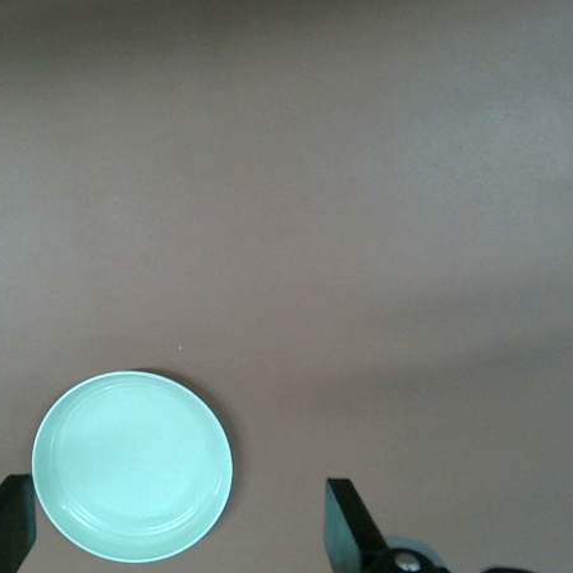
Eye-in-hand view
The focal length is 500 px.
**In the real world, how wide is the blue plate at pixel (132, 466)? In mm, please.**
198mm

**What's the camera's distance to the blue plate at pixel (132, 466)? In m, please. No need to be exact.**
0.51m

